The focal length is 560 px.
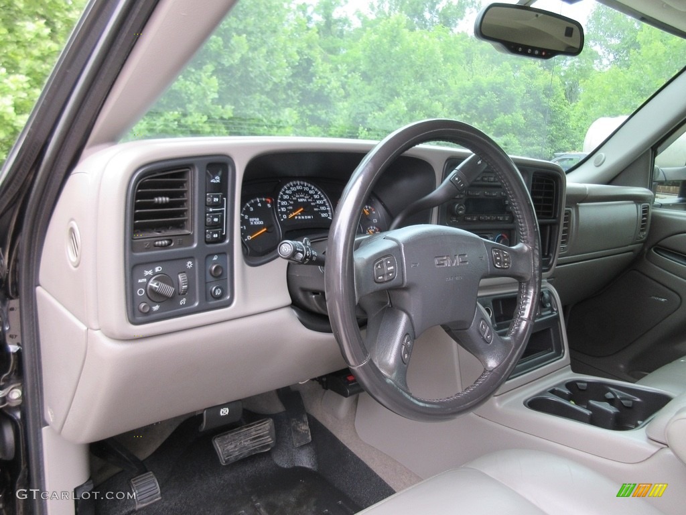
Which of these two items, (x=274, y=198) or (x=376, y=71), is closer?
(x=274, y=198)

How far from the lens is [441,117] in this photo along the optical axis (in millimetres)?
1303

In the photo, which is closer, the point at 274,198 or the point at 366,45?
the point at 274,198

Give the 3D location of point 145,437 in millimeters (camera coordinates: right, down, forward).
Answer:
(-733, 666, 2080)

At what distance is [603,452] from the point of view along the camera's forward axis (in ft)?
5.10

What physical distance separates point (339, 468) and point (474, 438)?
639 millimetres

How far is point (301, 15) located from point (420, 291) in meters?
1.06

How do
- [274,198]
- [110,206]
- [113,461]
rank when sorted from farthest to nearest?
1. [113,461]
2. [274,198]
3. [110,206]

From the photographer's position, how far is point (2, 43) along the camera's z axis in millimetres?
1131

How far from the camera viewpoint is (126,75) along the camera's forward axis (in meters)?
1.13

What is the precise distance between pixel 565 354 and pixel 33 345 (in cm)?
182

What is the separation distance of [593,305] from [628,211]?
0.63 m

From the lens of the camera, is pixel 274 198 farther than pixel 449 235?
Yes

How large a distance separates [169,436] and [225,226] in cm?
115

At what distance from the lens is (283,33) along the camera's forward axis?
176 cm

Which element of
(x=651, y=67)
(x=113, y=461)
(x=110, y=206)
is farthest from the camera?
(x=651, y=67)

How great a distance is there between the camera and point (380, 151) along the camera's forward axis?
1158 millimetres

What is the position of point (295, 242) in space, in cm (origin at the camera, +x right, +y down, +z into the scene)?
(-10, -3, 119)

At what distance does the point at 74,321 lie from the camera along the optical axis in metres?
1.28

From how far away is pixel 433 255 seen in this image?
125 cm

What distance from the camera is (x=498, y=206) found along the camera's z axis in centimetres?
205

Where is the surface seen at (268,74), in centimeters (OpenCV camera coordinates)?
(-23, -57, 175)

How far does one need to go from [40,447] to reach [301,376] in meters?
0.75
